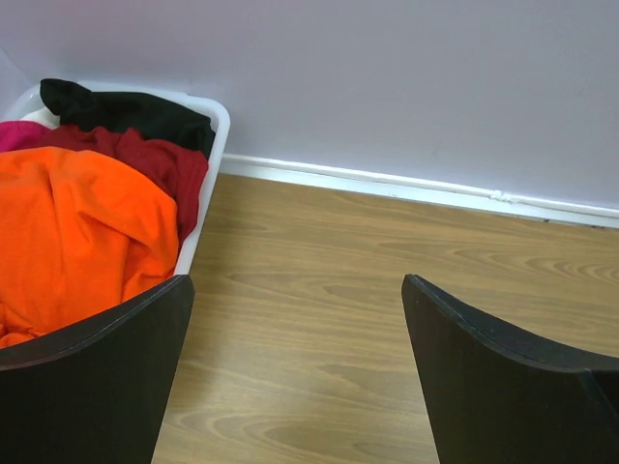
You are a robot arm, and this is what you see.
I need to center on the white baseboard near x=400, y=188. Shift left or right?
Should be right.

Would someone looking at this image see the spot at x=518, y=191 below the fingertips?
No.

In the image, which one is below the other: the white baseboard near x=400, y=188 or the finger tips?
The finger tips appear below the white baseboard near x=400, y=188 in the image.

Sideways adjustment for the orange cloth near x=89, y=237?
Roughly 0.191 meters to the left.

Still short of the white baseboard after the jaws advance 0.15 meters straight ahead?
Yes

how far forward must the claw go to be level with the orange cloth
The orange cloth: 0.132 meters.

